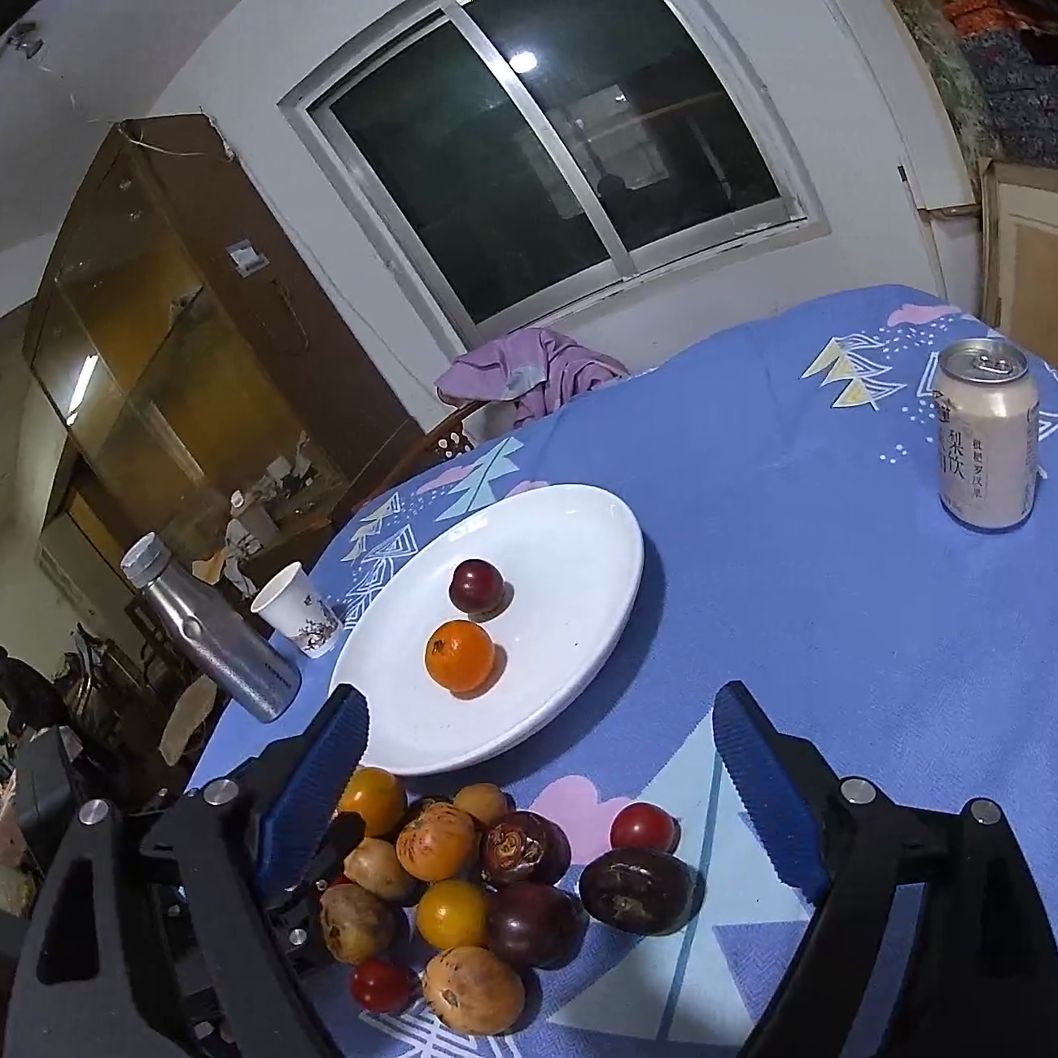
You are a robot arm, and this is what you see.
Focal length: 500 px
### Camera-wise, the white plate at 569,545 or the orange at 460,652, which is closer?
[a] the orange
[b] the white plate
[a] the orange

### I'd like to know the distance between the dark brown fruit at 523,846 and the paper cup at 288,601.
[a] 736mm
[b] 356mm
[b] 356mm

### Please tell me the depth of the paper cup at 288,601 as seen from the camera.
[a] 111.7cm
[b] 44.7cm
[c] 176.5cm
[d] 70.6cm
[b] 44.7cm

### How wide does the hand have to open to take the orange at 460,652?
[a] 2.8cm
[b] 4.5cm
[b] 4.5cm

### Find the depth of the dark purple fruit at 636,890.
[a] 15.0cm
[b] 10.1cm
[a] 15.0cm

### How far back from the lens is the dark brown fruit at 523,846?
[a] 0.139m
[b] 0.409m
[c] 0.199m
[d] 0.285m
[c] 0.199m

